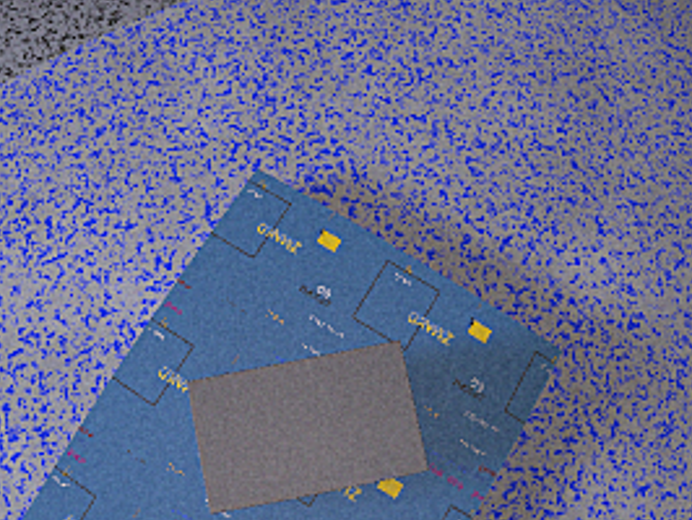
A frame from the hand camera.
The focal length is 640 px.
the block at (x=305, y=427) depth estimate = 20 centimetres
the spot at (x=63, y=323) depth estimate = 26 centimetres
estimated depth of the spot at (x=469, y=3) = 34 centimetres
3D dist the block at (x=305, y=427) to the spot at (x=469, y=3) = 25 centimetres
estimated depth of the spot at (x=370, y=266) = 26 centimetres
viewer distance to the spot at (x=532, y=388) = 24 centimetres
